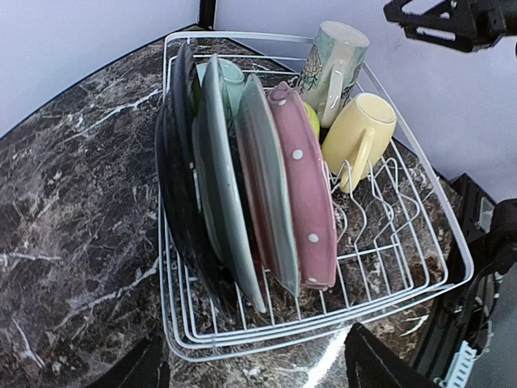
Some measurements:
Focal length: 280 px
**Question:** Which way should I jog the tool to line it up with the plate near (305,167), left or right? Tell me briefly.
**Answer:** Confirmed: right.

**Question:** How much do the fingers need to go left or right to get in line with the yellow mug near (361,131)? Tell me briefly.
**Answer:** Around 12.2cm to the right.

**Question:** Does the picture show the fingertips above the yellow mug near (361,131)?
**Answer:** No.

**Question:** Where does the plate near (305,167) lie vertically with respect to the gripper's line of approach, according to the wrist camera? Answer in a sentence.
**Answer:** Shift 3.5cm up to line up.

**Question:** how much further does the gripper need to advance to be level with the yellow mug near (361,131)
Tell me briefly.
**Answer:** Still 23.7cm.

